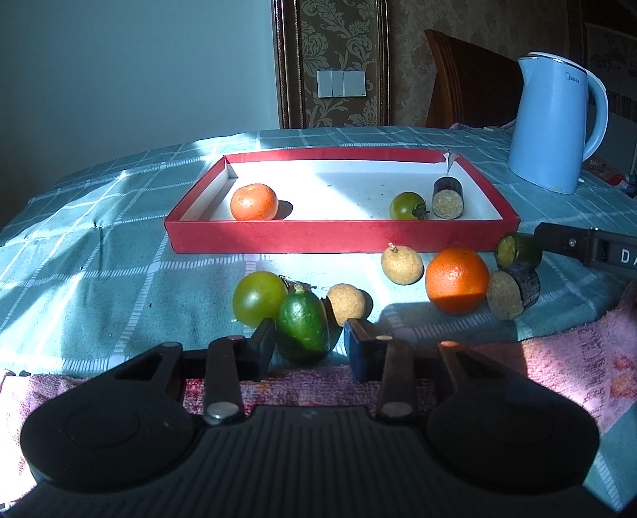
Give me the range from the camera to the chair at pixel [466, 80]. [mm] 937 mm
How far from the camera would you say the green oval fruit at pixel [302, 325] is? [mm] 146 mm
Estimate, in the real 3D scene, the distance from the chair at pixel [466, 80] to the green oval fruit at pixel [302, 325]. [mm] 1253 mm
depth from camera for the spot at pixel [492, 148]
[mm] 542 mm
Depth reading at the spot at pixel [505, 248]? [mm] 209 mm
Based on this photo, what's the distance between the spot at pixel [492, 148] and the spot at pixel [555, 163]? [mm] 220 mm
